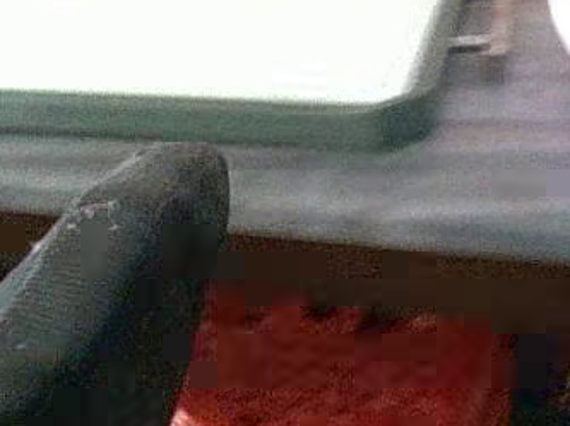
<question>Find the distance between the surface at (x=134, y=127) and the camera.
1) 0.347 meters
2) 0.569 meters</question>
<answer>1</answer>
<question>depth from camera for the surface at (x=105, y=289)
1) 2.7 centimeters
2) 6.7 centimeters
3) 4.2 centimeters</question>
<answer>2</answer>
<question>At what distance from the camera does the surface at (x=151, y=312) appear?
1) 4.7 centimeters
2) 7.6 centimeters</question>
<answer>2</answer>
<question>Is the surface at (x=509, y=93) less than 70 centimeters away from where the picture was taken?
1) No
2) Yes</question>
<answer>2</answer>
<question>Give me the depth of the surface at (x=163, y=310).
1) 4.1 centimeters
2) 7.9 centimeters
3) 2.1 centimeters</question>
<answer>2</answer>
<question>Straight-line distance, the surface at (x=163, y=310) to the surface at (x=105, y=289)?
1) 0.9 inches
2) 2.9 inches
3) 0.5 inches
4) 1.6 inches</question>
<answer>3</answer>
